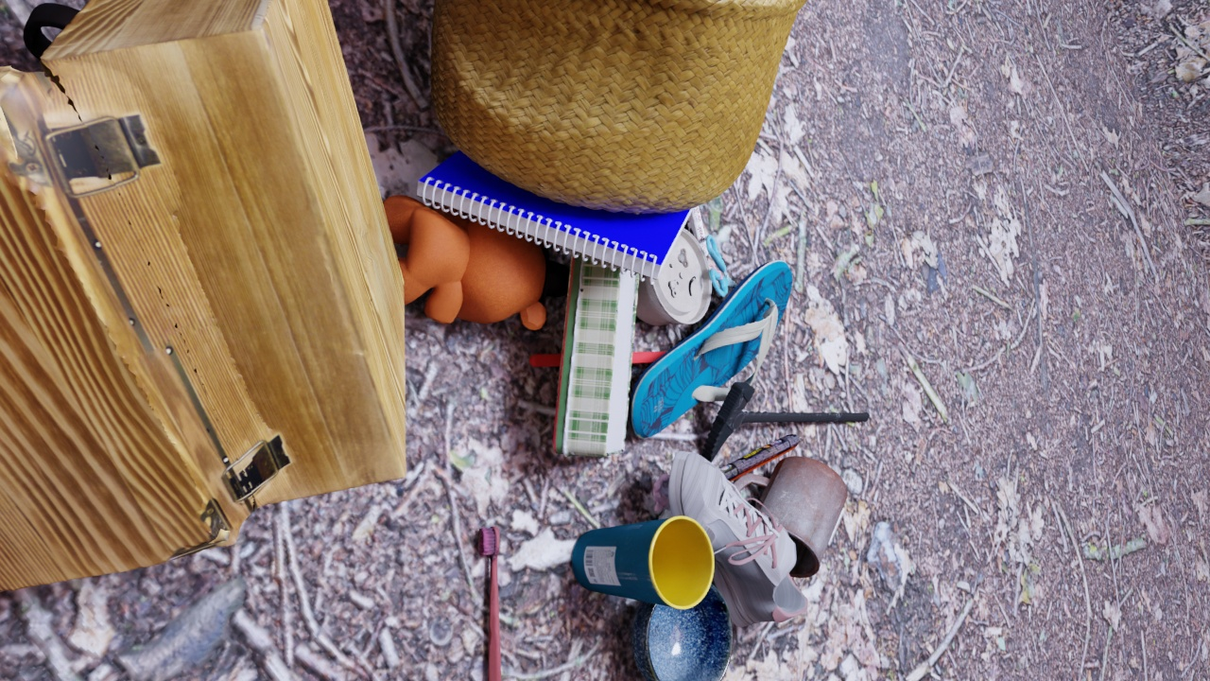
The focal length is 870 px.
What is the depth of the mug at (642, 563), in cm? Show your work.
Opposite edges: (574, 544), (714, 572)
True span parallel to the image plane ≈ 13.0 cm
Span in the image = sqrt((714 - 574)^2 + (572 - 544)^2) = 143 px
Distance from the camera = focal length * true span / span in the image = 870 * 13.0 / 143 = 79.1 cm
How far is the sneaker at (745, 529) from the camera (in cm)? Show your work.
Opposite edges: (688, 452), (785, 621)
True span parallel to the image plane ≈ 19.5 cm
Span in the image = sqrt((785 - 688)^2 + (621 - 452)^2) = 195 px
Distance from the camera = focal length * true span / span in the image = 870 * 19.5 / 195 = 87.0 cm
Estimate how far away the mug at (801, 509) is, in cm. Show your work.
Opposite edges: (836, 472), (791, 576)
True span parallel to the image plane ≈ 12.7 cm
Span in the image = sqrt((836 - 791)^2 + (576 - 472)^2) = 113 px
Distance from the camera = focal length * true span / span in the image = 870 * 12.7 / 113 = 97.8 cm
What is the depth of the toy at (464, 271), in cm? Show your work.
Opposite edges: (387, 223), (565, 290)
True span parallel to the image plane ≈ 16.4 cm
Span in the image = sqrt((565 - 387)^2 + (290 - 223)^2) = 190 px
Distance from the camera = focal length * true span / span in the image = 870 * 16.4 / 190 = 75.1 cm
